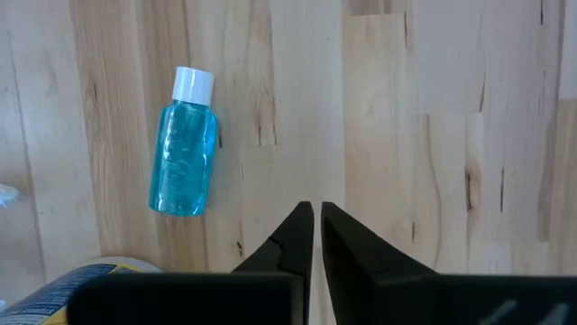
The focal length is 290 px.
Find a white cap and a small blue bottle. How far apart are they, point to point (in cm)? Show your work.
White cap: pixel (193, 80), depth ≈ 17.1 cm
Small blue bottle: pixel (187, 134), depth ≈ 17.7 cm
Offset in the image plane ≈ 3.2 cm
Depth offset = 17.7 − 17.1 = 0.6 cm
Straight-line distance = √(offset in the image plane² + depth offset²) = √(3.2² + 0.6²) = 3.3 cm
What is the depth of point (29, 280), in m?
0.214
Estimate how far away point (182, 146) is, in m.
0.177
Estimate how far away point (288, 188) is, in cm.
19.6
